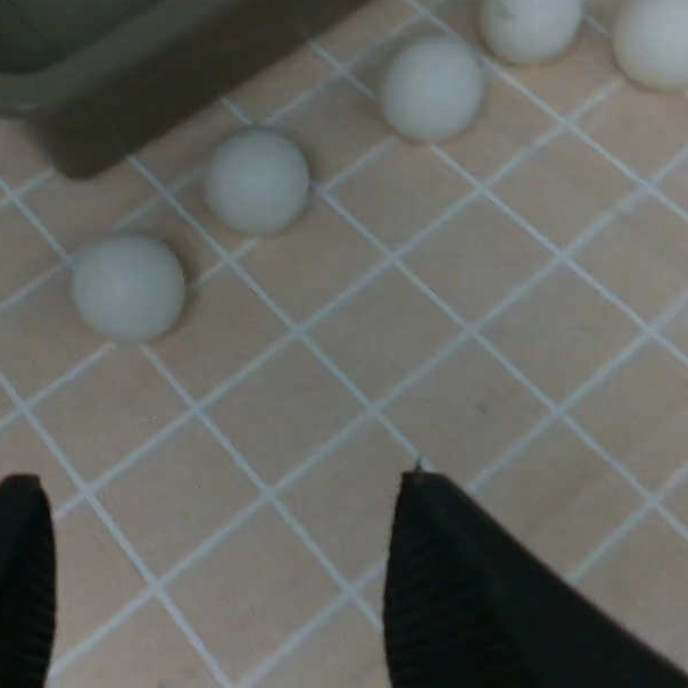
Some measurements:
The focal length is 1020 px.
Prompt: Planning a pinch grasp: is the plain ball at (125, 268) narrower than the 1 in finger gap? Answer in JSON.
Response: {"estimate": false}

